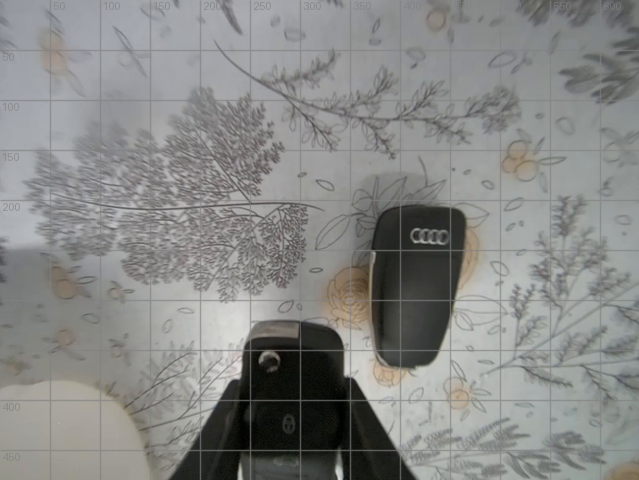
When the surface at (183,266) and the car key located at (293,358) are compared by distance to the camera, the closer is the car key located at (293,358).
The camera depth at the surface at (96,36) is 4.1 inches.
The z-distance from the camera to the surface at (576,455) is 6.1 inches.
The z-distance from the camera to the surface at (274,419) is 3.1 inches.
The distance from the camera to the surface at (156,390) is 5.1 inches.
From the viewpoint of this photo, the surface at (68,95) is 4.2 inches away.
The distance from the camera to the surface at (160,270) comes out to 4.8 inches.
